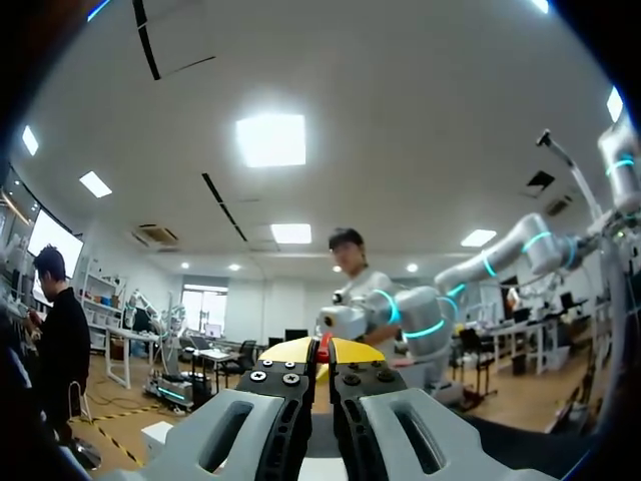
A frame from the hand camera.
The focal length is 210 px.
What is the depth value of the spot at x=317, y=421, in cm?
49.3

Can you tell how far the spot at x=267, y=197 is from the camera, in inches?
99.5

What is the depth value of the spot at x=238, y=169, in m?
2.028

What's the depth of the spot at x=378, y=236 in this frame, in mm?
3579

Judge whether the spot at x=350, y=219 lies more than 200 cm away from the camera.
yes

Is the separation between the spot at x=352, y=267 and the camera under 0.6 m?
no

